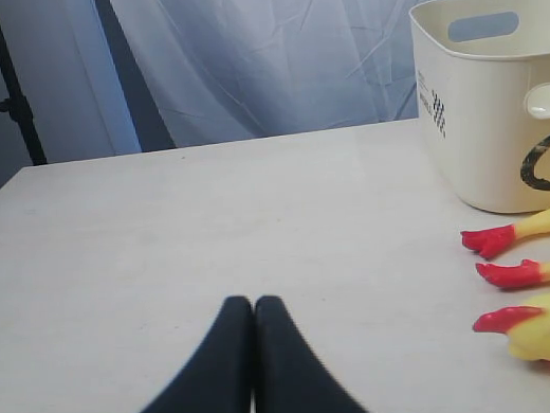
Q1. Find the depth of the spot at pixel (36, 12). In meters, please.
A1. Around 0.980 m

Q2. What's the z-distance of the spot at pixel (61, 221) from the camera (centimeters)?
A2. Around 57.9 cm

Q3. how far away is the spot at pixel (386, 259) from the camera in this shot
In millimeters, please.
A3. Around 440 mm

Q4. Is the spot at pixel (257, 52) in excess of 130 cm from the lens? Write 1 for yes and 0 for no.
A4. 0

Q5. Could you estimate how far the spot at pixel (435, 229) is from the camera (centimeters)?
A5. Around 46.7 cm

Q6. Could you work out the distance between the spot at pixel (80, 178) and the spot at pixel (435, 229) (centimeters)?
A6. Around 44.8 cm

